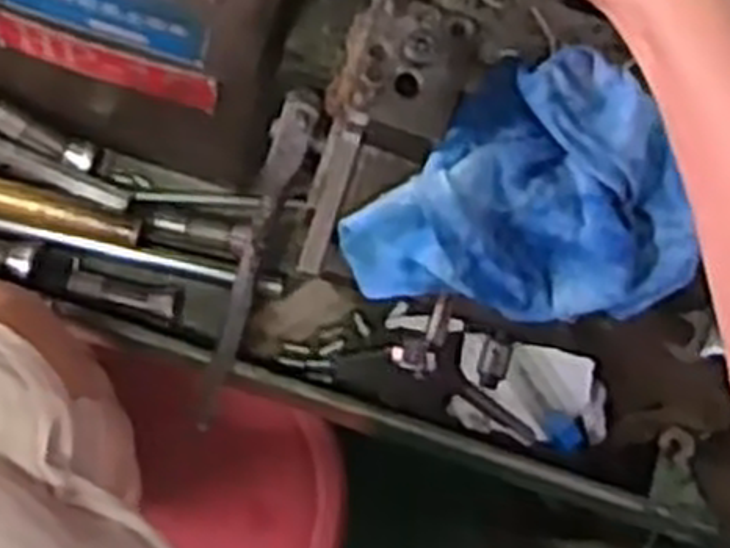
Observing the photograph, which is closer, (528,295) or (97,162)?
(528,295)

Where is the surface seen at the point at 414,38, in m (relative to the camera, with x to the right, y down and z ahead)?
(0.018, -0.086, 0.452)

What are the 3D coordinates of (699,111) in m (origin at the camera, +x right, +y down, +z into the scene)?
(0.104, -0.051, 0.397)

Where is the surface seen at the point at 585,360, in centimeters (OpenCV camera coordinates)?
(12.3, 4.9, 70.1)

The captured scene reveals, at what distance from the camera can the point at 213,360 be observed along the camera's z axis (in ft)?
2.063

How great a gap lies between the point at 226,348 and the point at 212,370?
0.066ft

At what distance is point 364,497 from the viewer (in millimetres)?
1363

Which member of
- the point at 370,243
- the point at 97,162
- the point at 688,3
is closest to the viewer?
the point at 688,3

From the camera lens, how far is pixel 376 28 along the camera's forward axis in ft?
1.505

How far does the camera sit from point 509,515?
4.008 feet

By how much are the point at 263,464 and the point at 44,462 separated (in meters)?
0.494

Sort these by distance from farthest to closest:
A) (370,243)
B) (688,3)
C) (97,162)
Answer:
(97,162), (370,243), (688,3)

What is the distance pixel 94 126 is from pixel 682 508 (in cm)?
37.3

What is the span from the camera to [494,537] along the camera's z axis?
4.094ft

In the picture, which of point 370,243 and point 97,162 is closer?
point 370,243

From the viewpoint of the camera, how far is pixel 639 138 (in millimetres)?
471

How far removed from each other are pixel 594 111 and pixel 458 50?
0.058 meters

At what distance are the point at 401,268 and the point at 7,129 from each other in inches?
11.16

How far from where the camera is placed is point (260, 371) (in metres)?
0.637

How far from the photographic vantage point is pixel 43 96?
2.119 feet

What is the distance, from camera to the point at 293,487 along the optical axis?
0.965m

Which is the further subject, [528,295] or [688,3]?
[528,295]

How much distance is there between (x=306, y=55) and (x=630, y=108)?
17.8cm
